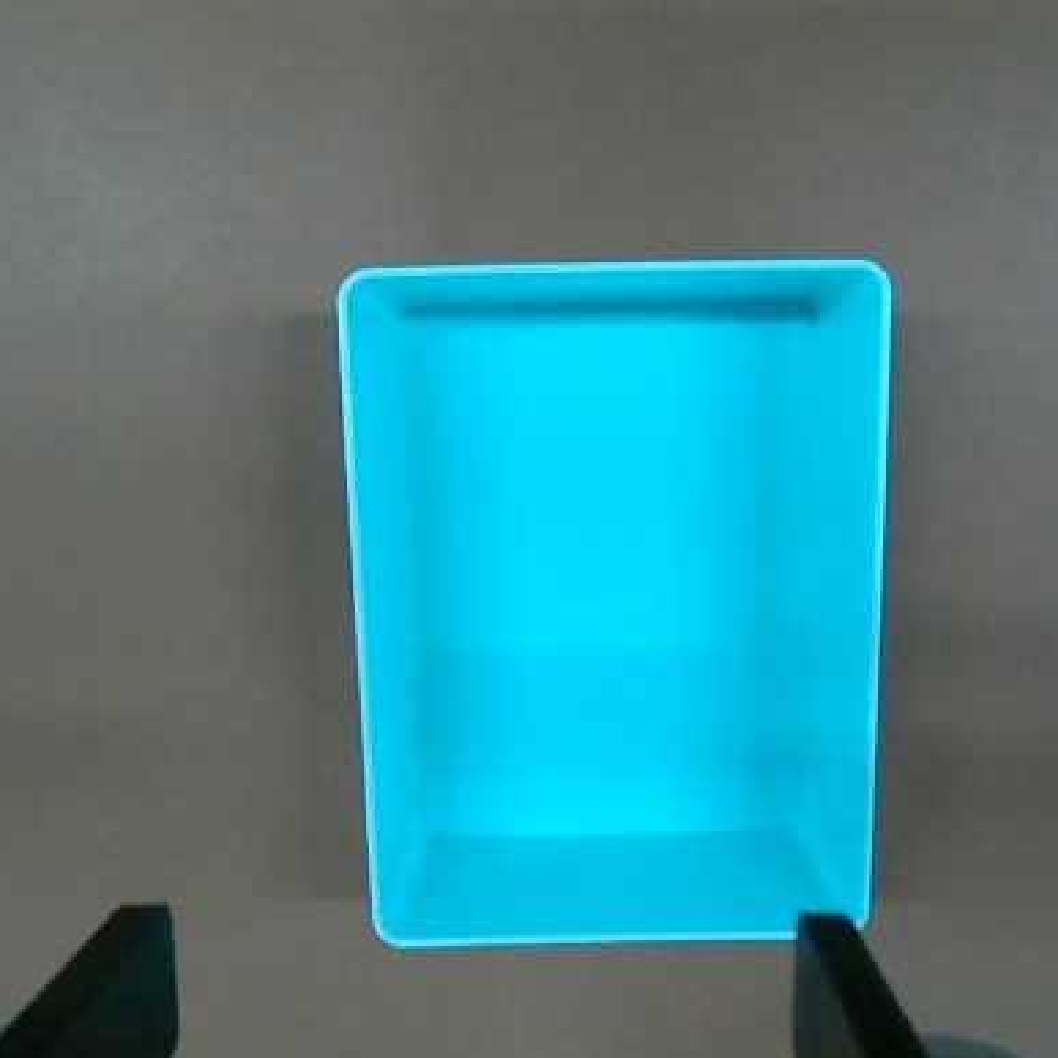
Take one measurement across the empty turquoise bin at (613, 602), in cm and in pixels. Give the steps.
Actual size ~ 24.8 cm
Opposite edges: (353, 608), (880, 599)
Size in pixels = sqrt((880 - 353)**2 + (608 - 599)**2) = 527 px
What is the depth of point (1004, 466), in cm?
56.8
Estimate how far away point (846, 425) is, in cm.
52.6
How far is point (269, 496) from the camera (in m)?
0.571
